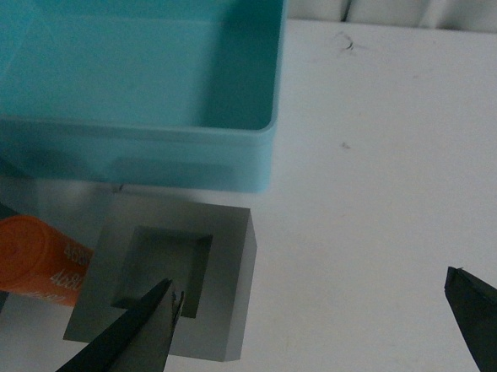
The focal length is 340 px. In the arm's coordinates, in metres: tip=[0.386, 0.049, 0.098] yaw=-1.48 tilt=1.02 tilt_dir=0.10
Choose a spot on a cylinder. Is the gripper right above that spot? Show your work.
Cylinder: pixel (44, 265)
Spot straight below the gripper: (283, 345)
Offset right in the picture ~ -0.146 m
Offset up in the picture ~ 0.034 m
Picture right, in the arm's axes = (cos(yaw), sin(yaw)) = (cos(-1.48), sin(-1.48)) = (0.091, -0.996)
Picture up, in the arm's axes = (-sin(yaw), cos(yaw)) = (0.996, 0.091)
Move = offset right * picture right + offset up * picture up = -0.146 * (0.091, -0.996) + 0.034 * (0.996, 0.091) = (0.021, 0.149) m
New position = tip + move = (0.386, 0.049) + (0.021, 0.149) = (0.407, 0.198) m
Distance to move = sqrt(0.021**2 + 0.149**2) = 0.150 m
Lined up (within 0.02 m)? 0.150 >= 0.02, so no
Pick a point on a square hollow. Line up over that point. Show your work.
Square hollow: pixel (160, 253)
Spot straight below the gripper: (283, 345)
Offset right in the picture ~ -0.078 m
Offset up in the picture ~ 0.044 m
Picture right, in the arm's axes = (cos(yaw), sin(yaw)) = (cos(-1.48), sin(-1.48)) = (0.091, -0.996)
Picture up, in the arm's axes = (-sin(yaw), cos(yaw)) = (0.996, 0.091)
Move = offset right * picture right + offset up * picture up = -0.078 * (0.091, -0.996) + 0.044 * (0.996, 0.091) = (0.037, 0.082) m
New position = tip + move = (0.386, 0.049) + (0.037, 0.082) = (0.423, 0.131) m
Distance to move = sqrt(0.037**2 + 0.082**2) = 0.090 m
Lined up already (within 0.02 m)? 0.090 >= 0.02, so no
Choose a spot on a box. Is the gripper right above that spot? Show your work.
Box: pixel (137, 92)
Spot straight below the gripper: (283, 345)
Offset right in the picture ~ -0.153 m
Offset up in the picture ~ 0.246 m
Picture right, in the arm's axes = (cos(yaw), sin(yaw)) = (cos(-1.48), sin(-1.48)) = (0.091, -0.996)
Picture up, in the arm's axes = (-sin(yaw), cos(yaw)) = (0.996, 0.091)
Move = offset right * picture right + offset up * picture up = -0.153 * (0.091, -0.996) + 0.246 * (0.996, 0.091) = (0.231, 0.175) m
New position = tip + move = (0.386, 0.049) + (0.231, 0.175) = (0.617, 0.224) m
Distance to move = sqrt(0.231**2 + 0.175**2) = 0.290 m
Lined up (within 0.02 m)? 0.290 >= 0.02, so no
